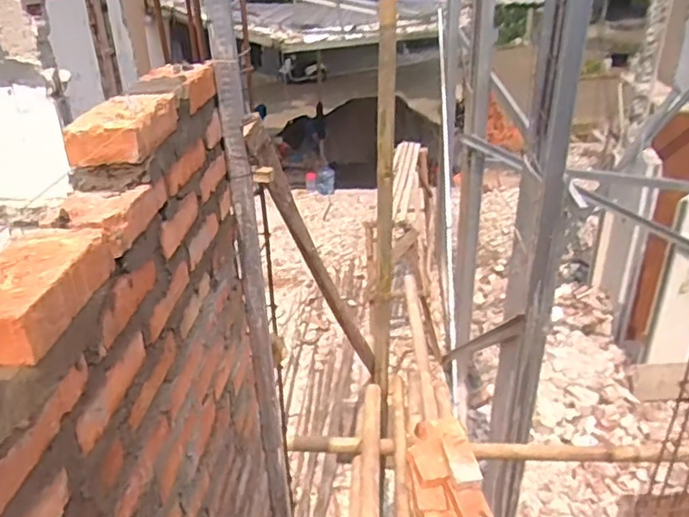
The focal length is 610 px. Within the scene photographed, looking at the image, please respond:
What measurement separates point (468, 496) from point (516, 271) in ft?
3.425

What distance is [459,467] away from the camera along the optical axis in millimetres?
1634

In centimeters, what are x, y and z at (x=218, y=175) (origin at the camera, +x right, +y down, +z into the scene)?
(-19.6, -12.9, 94.7)

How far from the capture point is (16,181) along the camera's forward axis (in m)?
2.199

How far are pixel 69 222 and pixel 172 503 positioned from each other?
1.202 ft

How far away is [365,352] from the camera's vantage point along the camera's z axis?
2042mm

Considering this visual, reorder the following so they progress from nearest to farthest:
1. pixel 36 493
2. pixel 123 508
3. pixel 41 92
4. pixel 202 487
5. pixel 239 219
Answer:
pixel 36 493 < pixel 123 508 < pixel 202 487 < pixel 239 219 < pixel 41 92

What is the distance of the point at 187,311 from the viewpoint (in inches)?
31.71

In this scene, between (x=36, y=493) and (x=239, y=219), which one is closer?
(x=36, y=493)

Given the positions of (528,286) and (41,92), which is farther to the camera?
(528,286)

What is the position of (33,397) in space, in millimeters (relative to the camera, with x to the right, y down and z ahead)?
(-230, 103, 451)

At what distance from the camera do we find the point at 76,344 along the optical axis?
51.5 cm

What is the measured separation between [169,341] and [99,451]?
0.657ft

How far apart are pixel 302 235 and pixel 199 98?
0.451 m

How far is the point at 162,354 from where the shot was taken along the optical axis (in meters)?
0.721

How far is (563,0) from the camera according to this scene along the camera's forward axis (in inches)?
75.20

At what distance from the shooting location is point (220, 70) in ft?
3.034

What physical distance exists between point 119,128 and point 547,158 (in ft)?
5.767

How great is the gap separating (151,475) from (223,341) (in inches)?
12.61

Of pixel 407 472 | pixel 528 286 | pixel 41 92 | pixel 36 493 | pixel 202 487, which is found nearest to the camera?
pixel 36 493

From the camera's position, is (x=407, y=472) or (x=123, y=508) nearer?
(x=123, y=508)

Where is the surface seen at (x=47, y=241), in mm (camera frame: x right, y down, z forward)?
(-264, -15, 541)

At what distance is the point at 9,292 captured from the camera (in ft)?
1.527
